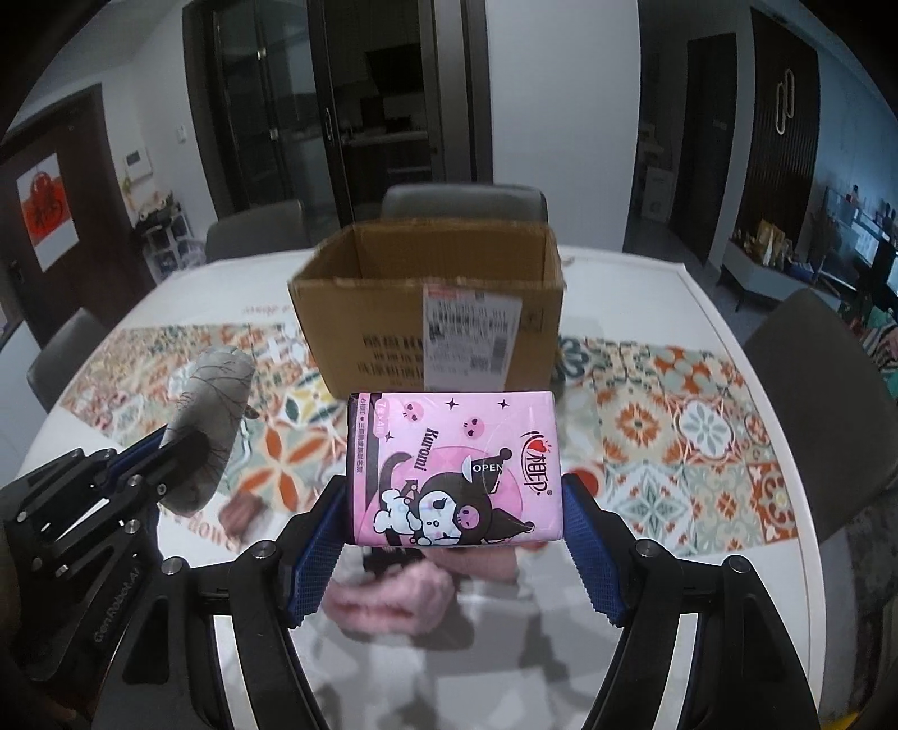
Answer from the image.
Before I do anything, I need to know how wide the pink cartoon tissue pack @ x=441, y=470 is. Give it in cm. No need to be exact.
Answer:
Best guess: 5 cm.
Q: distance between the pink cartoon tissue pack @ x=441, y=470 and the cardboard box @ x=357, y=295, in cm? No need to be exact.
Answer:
About 20 cm apart.
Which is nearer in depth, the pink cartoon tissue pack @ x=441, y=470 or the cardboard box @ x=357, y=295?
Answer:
The pink cartoon tissue pack is closer to the camera.
